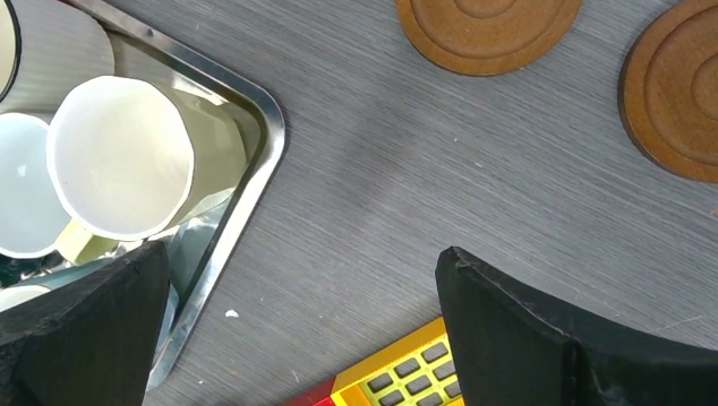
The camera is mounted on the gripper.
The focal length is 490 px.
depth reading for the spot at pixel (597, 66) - 30.6 cm
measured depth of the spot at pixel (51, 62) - 27.6 cm
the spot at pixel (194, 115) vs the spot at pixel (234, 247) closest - the spot at pixel (194, 115)
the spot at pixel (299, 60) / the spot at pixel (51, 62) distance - 15.5 cm
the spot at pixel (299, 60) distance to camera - 32.9 cm
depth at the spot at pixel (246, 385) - 36.4 cm
